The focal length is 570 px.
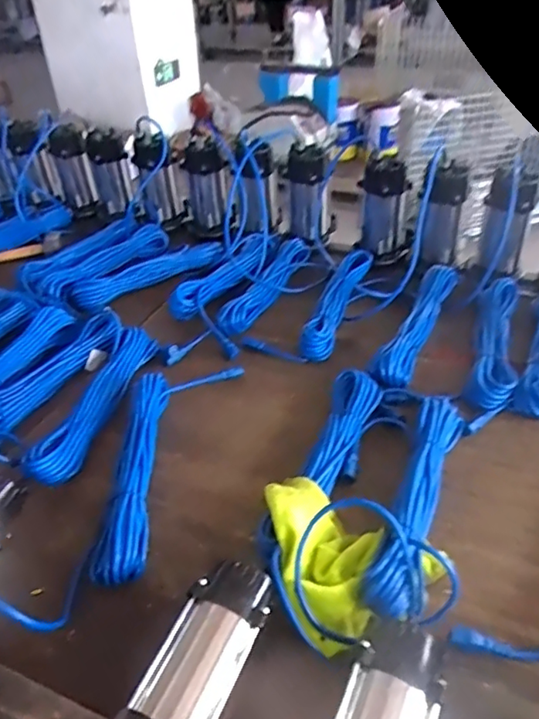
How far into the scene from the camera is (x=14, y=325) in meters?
1.091

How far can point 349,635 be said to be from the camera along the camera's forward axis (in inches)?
24.46

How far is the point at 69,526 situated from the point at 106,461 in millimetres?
100

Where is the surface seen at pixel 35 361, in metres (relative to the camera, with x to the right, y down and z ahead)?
(-0.415, 0.003, 1.011)

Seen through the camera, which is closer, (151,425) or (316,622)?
(316,622)

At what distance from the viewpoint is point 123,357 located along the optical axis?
100.2 centimetres

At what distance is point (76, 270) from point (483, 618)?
0.995 m

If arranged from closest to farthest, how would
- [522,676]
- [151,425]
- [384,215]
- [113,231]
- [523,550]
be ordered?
[522,676] < [523,550] < [151,425] < [384,215] < [113,231]

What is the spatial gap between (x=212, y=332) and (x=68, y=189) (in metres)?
0.709

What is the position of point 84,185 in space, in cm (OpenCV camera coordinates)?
(-46.8, -44.1, 143.9)

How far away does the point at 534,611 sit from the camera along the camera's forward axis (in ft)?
2.160

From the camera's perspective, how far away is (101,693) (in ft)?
2.117

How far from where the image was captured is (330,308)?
108.3cm

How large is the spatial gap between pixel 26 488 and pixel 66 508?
0.059 metres

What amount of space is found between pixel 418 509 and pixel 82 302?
78.1 centimetres

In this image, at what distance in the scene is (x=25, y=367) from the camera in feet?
3.290

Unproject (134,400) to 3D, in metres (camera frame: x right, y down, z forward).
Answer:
(-0.211, 0.065, 0.889)

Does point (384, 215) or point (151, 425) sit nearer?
point (151, 425)

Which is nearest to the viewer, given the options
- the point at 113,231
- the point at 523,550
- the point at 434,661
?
the point at 434,661

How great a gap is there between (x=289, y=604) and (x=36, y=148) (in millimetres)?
1212

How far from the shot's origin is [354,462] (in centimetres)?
81.7

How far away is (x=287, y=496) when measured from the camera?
0.735m
